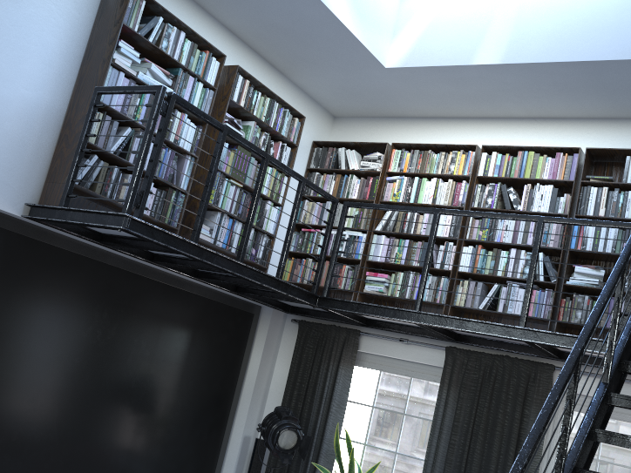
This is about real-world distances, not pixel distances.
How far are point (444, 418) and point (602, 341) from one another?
173cm

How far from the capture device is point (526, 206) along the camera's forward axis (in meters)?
6.37

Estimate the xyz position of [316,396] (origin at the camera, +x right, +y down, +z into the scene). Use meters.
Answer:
(0.01, 1.47, 7.08)

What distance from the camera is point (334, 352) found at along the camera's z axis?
7148mm

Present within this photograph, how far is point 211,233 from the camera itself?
625 centimetres

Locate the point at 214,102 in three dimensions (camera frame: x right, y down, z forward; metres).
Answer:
(-0.81, -1.09, 6.29)

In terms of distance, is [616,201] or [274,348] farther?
[274,348]

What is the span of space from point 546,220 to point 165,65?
10.0ft

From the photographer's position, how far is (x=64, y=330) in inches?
220

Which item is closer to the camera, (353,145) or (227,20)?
(227,20)

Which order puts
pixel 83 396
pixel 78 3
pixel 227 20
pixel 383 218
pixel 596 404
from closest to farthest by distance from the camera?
pixel 596 404 < pixel 78 3 < pixel 83 396 < pixel 227 20 < pixel 383 218

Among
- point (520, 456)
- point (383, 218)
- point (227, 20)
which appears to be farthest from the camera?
point (383, 218)

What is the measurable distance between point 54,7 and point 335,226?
320 centimetres

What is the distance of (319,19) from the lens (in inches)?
236

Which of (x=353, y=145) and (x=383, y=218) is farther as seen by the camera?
(x=353, y=145)

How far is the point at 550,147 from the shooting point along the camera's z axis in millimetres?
6393

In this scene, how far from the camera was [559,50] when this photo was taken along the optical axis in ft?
18.9

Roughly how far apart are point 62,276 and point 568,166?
4040 millimetres

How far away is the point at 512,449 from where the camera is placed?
6.00 m

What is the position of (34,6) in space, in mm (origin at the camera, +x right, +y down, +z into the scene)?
(-1808, -1481, 5035)

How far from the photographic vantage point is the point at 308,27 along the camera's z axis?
20.3ft

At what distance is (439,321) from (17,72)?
339 cm

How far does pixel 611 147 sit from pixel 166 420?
4.39m
